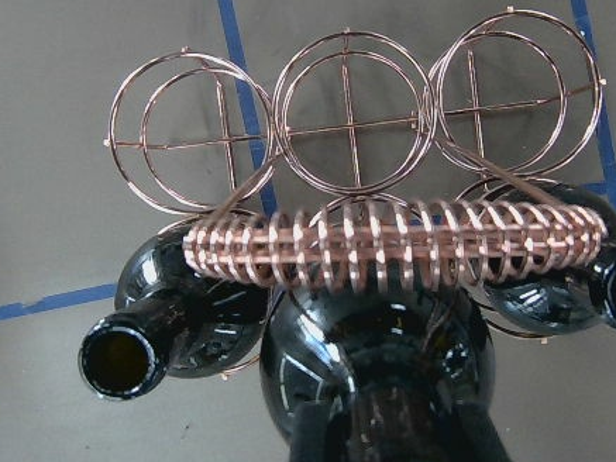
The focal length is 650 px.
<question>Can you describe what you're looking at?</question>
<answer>A copper-coloured wire rack with a coiled handle stands on a grey surface marked with blue lines, with dark glass bottles in its front row and the back row empty.</answer>
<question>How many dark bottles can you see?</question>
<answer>Three bottles</answer>
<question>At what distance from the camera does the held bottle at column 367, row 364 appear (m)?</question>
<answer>0.167 m</answer>
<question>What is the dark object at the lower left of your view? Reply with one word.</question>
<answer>Bottle</answer>
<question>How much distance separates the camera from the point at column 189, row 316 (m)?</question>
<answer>0.256 m</answer>
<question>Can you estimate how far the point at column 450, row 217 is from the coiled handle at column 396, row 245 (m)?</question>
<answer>0.013 m</answer>
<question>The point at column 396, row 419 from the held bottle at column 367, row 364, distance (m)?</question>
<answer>0.031 m</answer>
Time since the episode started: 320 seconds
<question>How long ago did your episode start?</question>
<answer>The episode started 320 seconds ago.</answer>
